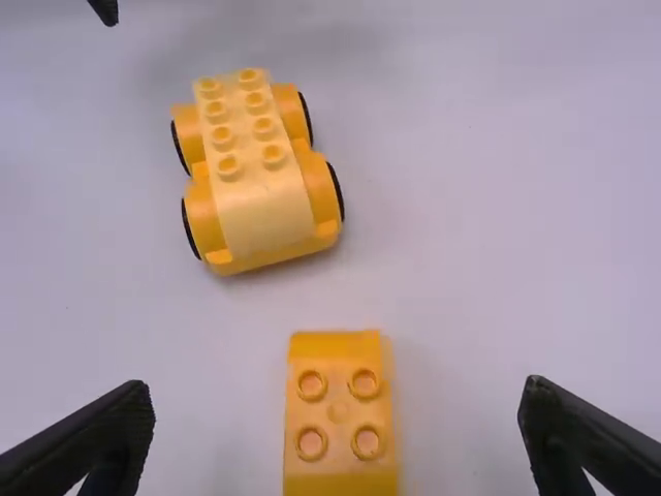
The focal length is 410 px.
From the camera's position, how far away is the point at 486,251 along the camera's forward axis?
0.559ft

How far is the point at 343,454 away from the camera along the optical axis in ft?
0.360

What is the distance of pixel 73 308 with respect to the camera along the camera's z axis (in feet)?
0.535

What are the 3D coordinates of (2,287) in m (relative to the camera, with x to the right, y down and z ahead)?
(-0.139, 0.015, 0.169)

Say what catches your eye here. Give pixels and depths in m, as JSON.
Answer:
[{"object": "block", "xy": [340, 414], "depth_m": 0.115}]

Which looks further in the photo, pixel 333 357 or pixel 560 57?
pixel 560 57

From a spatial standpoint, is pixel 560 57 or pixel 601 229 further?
pixel 560 57

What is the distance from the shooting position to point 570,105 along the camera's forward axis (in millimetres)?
217

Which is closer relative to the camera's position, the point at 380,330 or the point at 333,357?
the point at 333,357

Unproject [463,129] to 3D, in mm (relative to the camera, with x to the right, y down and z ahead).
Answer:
(68, -64, 210)

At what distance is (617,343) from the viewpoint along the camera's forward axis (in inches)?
5.80

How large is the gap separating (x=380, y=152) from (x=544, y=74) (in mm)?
116

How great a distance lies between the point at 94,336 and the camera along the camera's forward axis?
15.6 centimetres

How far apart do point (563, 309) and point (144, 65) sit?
26.6 centimetres

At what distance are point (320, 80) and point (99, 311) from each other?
169mm

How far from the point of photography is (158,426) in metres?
0.138

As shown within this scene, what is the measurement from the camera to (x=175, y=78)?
24.3cm

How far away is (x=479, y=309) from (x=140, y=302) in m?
0.135
